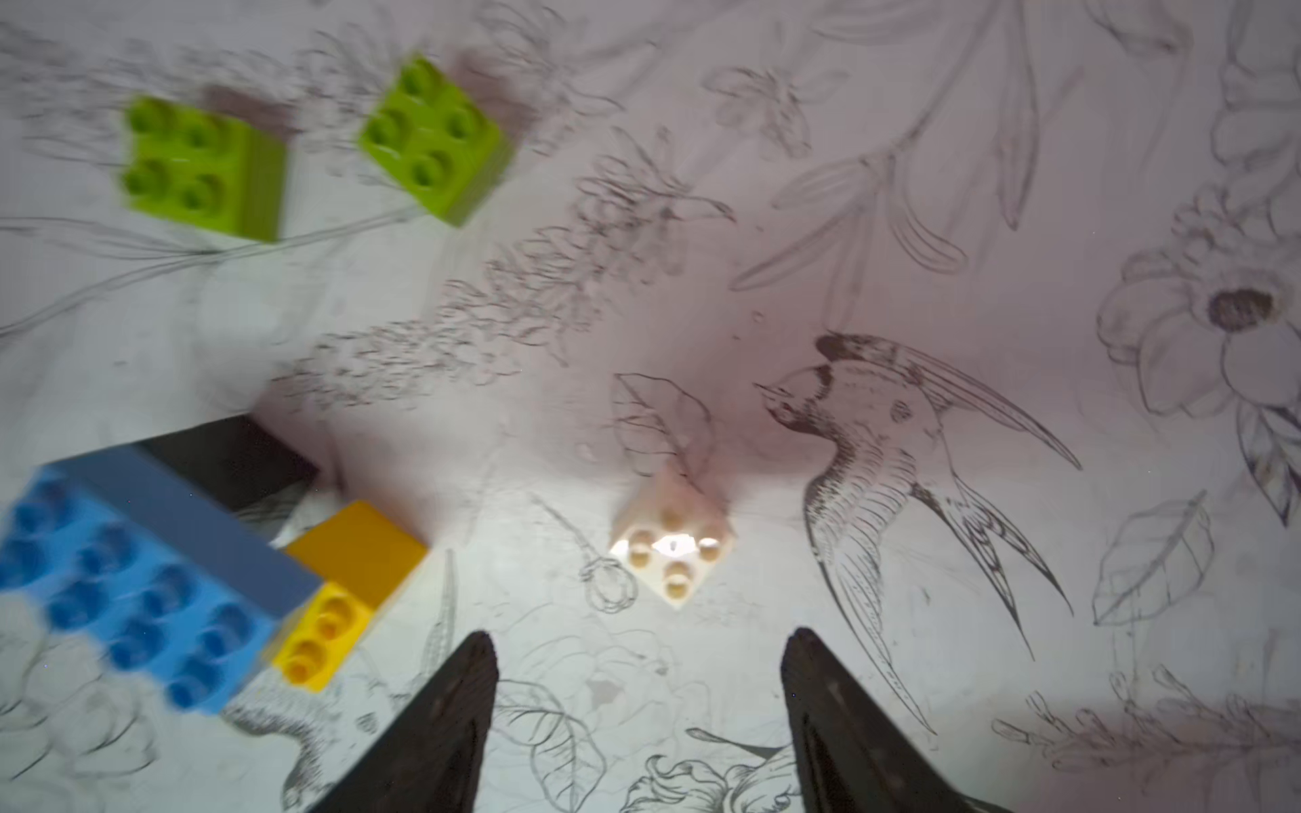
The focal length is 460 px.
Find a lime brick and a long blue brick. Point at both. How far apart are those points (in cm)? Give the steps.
Lime brick: at (205, 173), depth ≈ 13.4 cm
Long blue brick: at (119, 472), depth ≈ 11.7 cm
Offset in the image plane ≈ 8.0 cm
Depth offset = 13.4 - 11.7 = 1.7 cm
Distance = sqrt(offset in the image plane^2 + depth offset^2) = sqrt(8.0^2 + 1.7^2) = 8.2 cm
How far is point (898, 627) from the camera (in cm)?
17.7
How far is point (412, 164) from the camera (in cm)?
13.1
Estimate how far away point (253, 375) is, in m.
0.161
